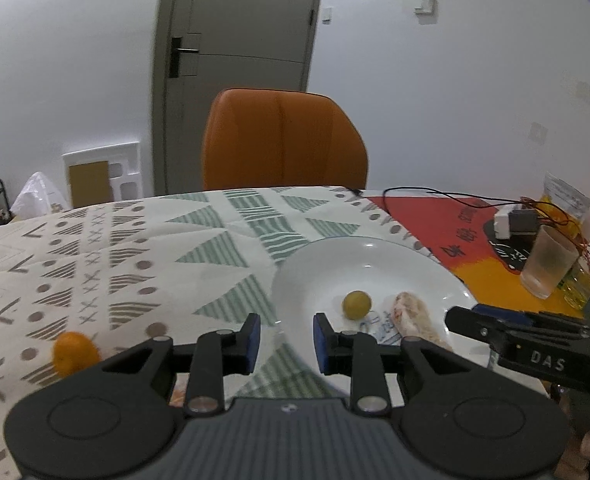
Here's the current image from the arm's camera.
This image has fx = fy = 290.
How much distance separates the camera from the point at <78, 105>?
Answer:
1.083 metres
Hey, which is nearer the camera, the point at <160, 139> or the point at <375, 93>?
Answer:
the point at <375, 93>
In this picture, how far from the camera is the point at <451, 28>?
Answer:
0.683 metres
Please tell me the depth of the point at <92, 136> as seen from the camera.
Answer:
1.211 metres
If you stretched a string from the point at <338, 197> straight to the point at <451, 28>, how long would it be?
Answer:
0.826 metres
